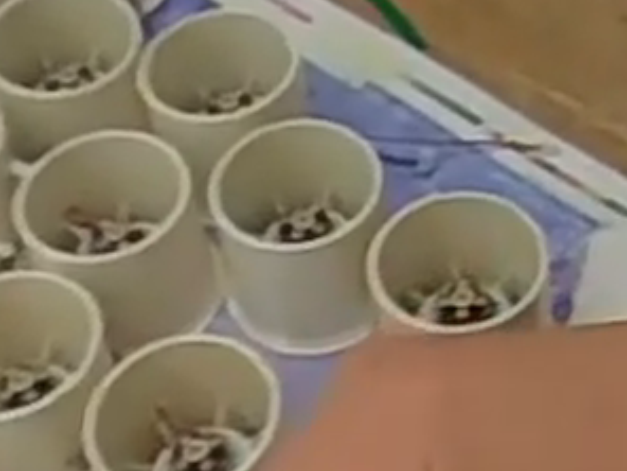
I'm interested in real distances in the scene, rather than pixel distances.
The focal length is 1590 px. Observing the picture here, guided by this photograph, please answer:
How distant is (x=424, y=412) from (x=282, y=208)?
20.1 cm

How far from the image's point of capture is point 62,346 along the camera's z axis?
48.8 centimetres

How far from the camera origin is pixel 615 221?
1.694 ft

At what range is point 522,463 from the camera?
31.9cm

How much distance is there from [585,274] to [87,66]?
0.18 meters

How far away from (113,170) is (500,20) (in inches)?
6.36

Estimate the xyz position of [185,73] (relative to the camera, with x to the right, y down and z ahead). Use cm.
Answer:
(-4.2, -5.4, 53.4)

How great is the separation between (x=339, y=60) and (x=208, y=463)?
0.19 metres

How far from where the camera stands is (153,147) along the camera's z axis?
50.0 cm

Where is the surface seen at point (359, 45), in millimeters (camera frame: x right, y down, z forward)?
(17, -69, 583)

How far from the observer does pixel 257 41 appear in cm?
53.3

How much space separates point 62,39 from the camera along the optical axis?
54.7 centimetres

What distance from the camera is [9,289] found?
0.47 meters

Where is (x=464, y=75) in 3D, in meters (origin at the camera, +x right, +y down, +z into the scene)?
(0.054, -0.057, 0.569)

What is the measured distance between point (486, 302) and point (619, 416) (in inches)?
5.88

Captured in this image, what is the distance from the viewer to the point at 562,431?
12.72 inches

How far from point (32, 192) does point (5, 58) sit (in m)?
0.06

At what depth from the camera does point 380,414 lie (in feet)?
1.05
